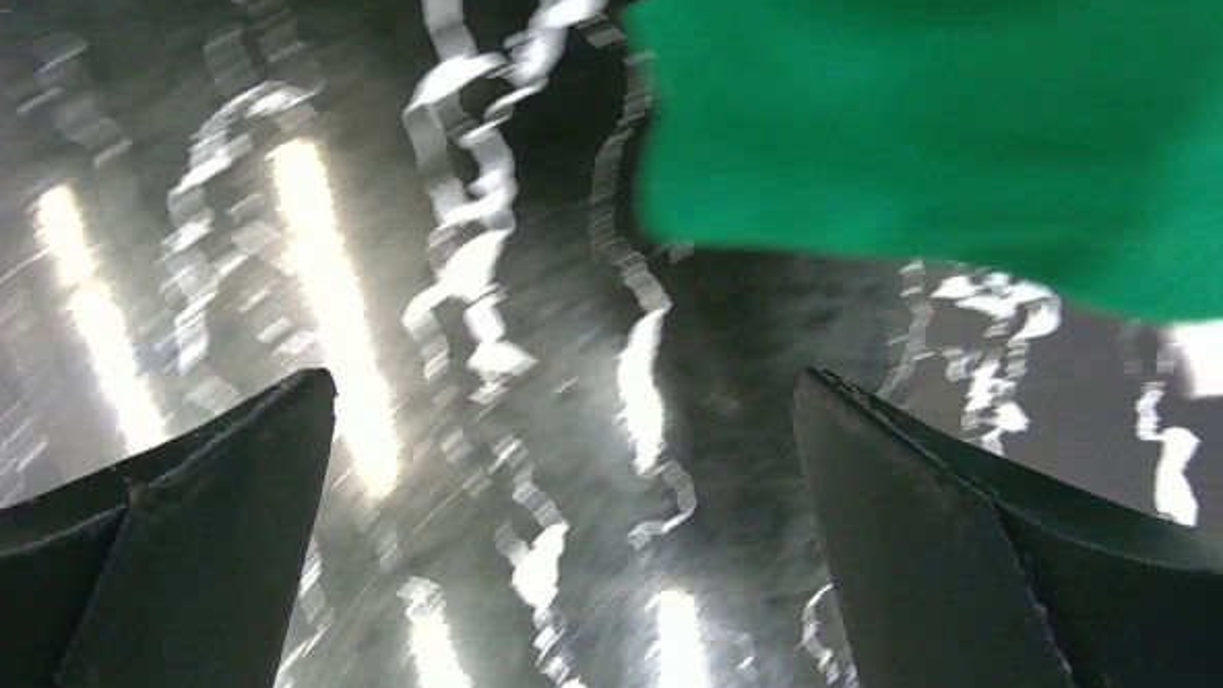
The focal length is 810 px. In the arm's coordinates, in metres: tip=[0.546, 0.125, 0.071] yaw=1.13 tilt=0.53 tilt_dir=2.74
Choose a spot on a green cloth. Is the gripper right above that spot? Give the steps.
Green cloth: at (945, 48)
Where the gripper would land: (569, 288)
Error right in the image ≈ 0.082 m
Error up in the image ≈ 0.058 m
Image right, in the arm's axes = (cos(yaw), sin(yaw)) = (cos(1.13), sin(1.13)) = (0.427, 0.904)
Image up, in the arm's axes = (-sin(yaw), cos(yaw)) = (-0.904, 0.427)
Move = error right × image right + error up × image up = 0.082 × (0.427, 0.904) + 0.058 × (-0.904, 0.427) = (-0.017, 0.099) m
New position = tip + move = (0.546, 0.125) + (-0.017, 0.099) = (0.529, 0.224) m
Distance to move = √((-0.017)² + 0.099²) = 0.100 m
Lined up (within 0.02 m)? 0.100 ≥ 0.02, so no
